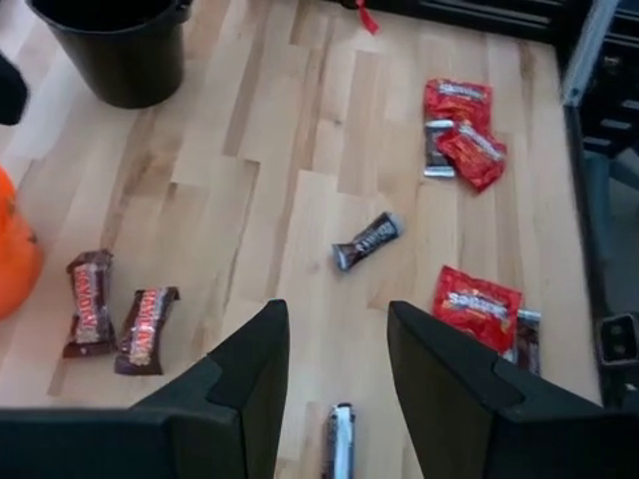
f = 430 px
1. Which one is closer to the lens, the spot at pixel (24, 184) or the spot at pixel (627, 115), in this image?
the spot at pixel (24, 184)
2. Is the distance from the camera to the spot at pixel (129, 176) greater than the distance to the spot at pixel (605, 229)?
no
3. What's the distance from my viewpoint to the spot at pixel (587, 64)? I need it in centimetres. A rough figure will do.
approx. 56 cm
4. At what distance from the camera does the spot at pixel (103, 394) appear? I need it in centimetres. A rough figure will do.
approx. 35 cm
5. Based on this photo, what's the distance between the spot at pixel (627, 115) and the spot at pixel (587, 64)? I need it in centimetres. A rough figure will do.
approx. 20 cm
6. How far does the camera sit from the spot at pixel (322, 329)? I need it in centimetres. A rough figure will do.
approx. 40 cm
